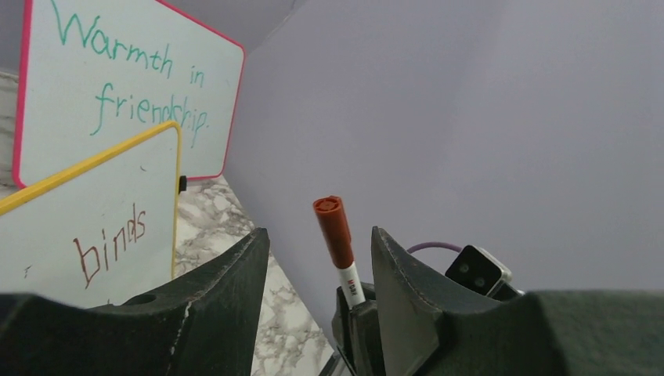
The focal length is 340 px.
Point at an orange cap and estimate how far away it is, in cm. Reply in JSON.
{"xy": [328, 207], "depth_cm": 14.3}
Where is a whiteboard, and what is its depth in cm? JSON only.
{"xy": [88, 221], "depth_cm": 25.0}
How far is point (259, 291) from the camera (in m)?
0.127
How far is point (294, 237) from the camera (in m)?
0.853
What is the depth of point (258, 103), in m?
0.863
